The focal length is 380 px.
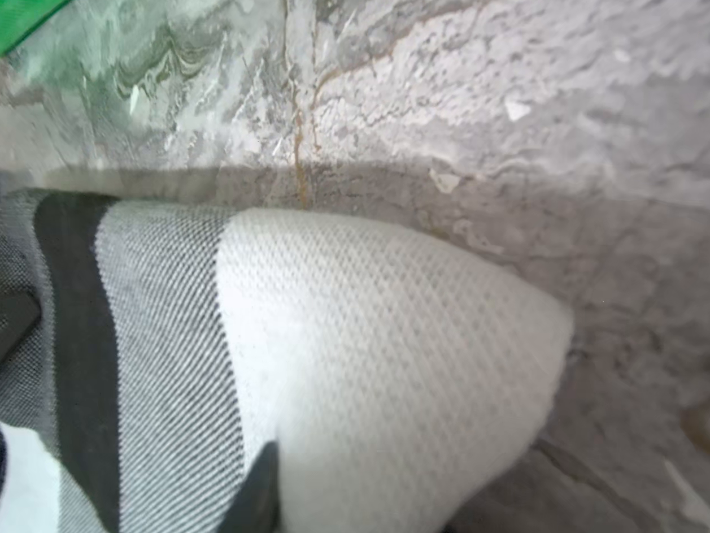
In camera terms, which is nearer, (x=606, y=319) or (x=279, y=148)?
(x=606, y=319)

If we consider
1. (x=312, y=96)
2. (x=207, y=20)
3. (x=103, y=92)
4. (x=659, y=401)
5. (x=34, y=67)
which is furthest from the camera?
(x=34, y=67)

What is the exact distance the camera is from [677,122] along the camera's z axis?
0.212ft

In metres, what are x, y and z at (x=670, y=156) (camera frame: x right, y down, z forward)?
(0.053, -0.017, 0.065)

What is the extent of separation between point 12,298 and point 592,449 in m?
0.249

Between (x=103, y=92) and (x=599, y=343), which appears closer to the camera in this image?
(x=599, y=343)

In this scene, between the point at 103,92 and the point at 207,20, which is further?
the point at 103,92

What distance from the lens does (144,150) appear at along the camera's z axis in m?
0.172

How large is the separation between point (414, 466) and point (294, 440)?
0.024m

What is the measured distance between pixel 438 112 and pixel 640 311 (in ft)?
0.180

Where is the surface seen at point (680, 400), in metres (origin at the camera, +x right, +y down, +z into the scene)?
(0.055, 0.021, 0.067)

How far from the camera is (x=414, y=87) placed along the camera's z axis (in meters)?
0.091

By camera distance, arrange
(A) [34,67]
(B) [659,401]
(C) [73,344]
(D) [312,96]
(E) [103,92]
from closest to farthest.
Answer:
(B) [659,401] < (D) [312,96] < (C) [73,344] < (E) [103,92] < (A) [34,67]

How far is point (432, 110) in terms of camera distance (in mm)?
89

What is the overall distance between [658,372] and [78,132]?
28.2cm

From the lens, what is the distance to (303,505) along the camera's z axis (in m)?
0.071

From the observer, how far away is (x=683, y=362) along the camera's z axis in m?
0.067

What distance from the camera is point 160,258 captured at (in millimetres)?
113

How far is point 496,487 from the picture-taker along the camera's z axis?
0.285 feet

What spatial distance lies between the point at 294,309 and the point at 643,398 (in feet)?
0.214

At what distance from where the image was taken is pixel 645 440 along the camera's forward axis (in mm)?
71

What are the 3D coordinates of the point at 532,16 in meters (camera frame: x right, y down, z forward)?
(0.036, -0.047, 0.075)
